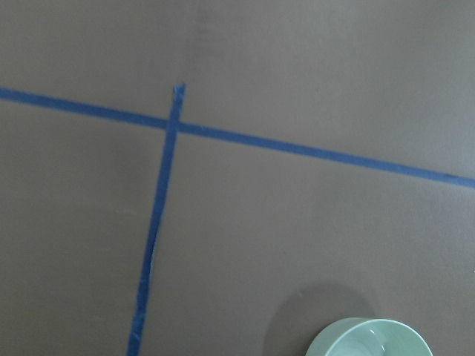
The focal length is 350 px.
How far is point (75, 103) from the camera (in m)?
0.29
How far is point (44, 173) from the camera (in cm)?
27.7
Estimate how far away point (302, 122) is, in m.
0.34
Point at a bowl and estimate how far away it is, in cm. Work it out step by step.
Position in the image: (352, 337)
Edge pixels: (316, 336), (421, 336)
Span in pixels = 421 - 316 = 105 px
Real span ≈ 8.8 cm
Depth = focal length × real span / span in pixels = 350 × 8.8 / 105 = 29.3 cm
